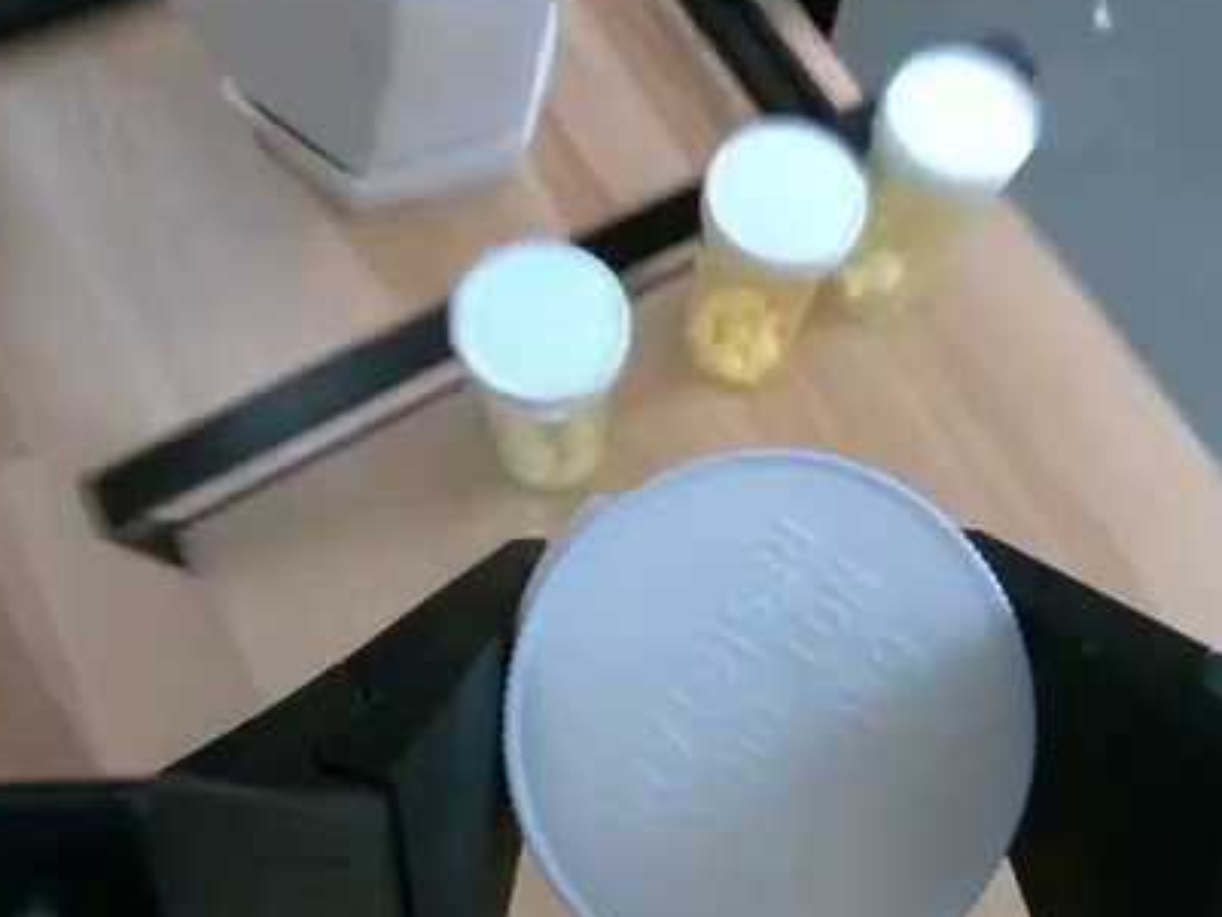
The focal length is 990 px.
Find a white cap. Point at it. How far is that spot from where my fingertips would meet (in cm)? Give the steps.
Where the fingertips would meet: pixel (761, 574), depth ≈ 10.9 cm
White cap: pixel (775, 699), depth ≈ 8.0 cm
Forward = object depth − fingertip depth = 8.0 − 10.9 = -2.9 cm
Right of the fingertips ≈ -0.2 cm
Down from the fingertips ≈ 0.5 cm
Total distance = √(forward² + right² + down²) = √((-2.9)² + (-0.2)² + 0.5²) = 2.9 cm
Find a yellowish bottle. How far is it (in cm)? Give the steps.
Pixel: (781, 178)
Edge pixels: (705, 245), (838, 261)
Span in pixels = √((838 − 705)² + (261 − 245)²) = 134 px
True span ≈ 2.2 cm
Distance = focal length × true span ÷ span in pixels = 990 × 2.2 ÷ 134 = 16.3 cm
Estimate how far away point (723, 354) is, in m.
0.207
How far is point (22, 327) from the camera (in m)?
0.358
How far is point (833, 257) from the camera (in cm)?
15.8
